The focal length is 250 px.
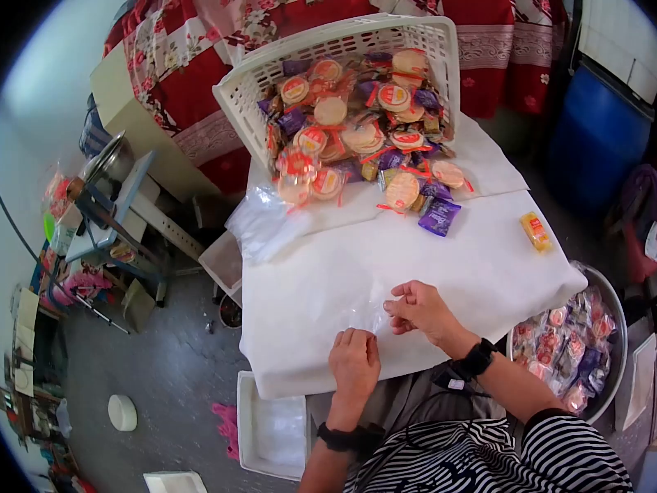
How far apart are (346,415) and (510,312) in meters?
0.36

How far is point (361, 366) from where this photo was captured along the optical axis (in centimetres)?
32.7

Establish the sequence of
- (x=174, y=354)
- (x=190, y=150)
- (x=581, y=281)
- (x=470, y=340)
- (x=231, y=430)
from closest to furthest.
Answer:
(x=470, y=340) < (x=581, y=281) < (x=231, y=430) < (x=190, y=150) < (x=174, y=354)

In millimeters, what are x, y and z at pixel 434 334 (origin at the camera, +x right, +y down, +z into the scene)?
(145, 120, 311)

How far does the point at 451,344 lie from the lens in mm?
298

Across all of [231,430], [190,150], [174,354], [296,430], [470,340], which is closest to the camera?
[470,340]

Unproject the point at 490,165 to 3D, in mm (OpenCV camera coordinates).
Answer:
(383, -200, 494)

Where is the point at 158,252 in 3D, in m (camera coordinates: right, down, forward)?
(-1.062, 0.021, 1.314)

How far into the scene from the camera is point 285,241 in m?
0.54

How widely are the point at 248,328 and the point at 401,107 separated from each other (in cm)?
58.4

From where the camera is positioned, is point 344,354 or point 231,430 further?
point 231,430

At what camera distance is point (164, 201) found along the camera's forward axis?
2.692 feet

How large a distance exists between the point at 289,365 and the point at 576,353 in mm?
951

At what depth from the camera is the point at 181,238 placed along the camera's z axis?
87.1 cm

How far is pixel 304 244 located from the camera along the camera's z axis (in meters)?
0.53

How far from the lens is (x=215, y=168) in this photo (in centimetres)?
99.8

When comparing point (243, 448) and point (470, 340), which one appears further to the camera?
point (243, 448)

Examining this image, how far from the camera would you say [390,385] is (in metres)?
0.47

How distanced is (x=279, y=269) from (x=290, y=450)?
567 mm

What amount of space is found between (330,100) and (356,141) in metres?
0.13

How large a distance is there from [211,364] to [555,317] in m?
1.36

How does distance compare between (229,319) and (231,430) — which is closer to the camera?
(231,430)

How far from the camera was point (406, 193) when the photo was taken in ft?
1.56
